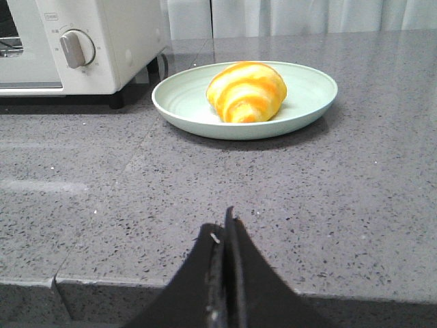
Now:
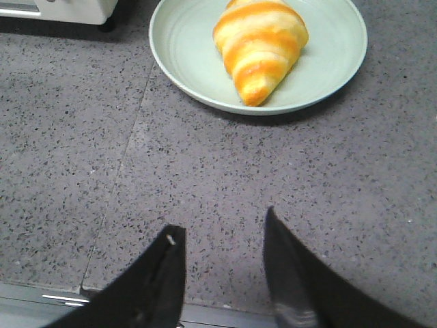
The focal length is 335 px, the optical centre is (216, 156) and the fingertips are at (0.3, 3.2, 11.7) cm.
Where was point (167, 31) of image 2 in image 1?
[168, 101]
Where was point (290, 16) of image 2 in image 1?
[268, 69]
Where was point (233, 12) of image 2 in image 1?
[221, 72]
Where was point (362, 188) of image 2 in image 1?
[359, 184]
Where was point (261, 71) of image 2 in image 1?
[247, 103]
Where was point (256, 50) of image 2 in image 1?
[242, 90]
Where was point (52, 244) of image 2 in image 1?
[31, 244]
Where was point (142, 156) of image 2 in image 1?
[137, 176]
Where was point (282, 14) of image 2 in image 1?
[261, 67]
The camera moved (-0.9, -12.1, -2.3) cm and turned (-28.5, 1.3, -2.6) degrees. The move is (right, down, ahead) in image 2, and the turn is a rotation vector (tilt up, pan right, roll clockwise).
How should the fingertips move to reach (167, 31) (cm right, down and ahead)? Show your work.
Same point in image 1: (168, 101)
Lens distortion: small
Without the rotation = (168, 101) rotated by (28.5, -1.3, 2.6) degrees = (155, -108)
Shift in y = -108 − 31 = -139 px
Pixels from centre = -108 − 156 = -264 px
Depth = (focal length × move down − pixels from centre × move ahead) / shift = (335 × (-12.1) − (-264) × (-2.3)) / (-139) = (-4053.5 − 607.2) / (-139) = -4660.7 / (-139) = 33.5 cm
Right of the camera ≈ -4.8 cm
Down from the camera ≈ -12.3 cm
Offset = (right, down, depth) − fingertips = (-4.8, -12.3, 33.5) − (0.3, 3.2, 11.7) = (-5.1, -15.5, 21.8) cm
Would the fingertips close on that exact spot? no
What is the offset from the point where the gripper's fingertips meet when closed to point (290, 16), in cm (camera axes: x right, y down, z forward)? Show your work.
Same point in image 1: (268, 69)
Lens distortion: small
Without the rotation = (268, 69) rotated by (28.5, -1.3, 2.6) degrees = (285, -152)
Shift in y = -152 − 16 = -168 px
Pixels from centre = -152 − 156 = -308 px
Depth = (focal length × move down − pixels from centre × move ahead) / shift = (335 × (-12.1) − (-308) × (-2.3)) / (-168) = (-4053.5 − 708.4) / (-168) = -4761.9 / (-168) = 28.3 cm
Right of the camera = (x − centre x) × depth / focal length = (290 − 216) × 28.3 / 335 = 6.3 cm
Down from the camera = (y − centre y) × depth / focal length = (16 − 156) × 28.3 / 335 = -11.8 cm
Offset = (right, down, depth) − fingertips = (6.3, -11.8, 28.3) − (0.3, 3.2, 11.7) = (6.0, -15.0, 16.6) cm
Would the fingertips close on that exact spot? no
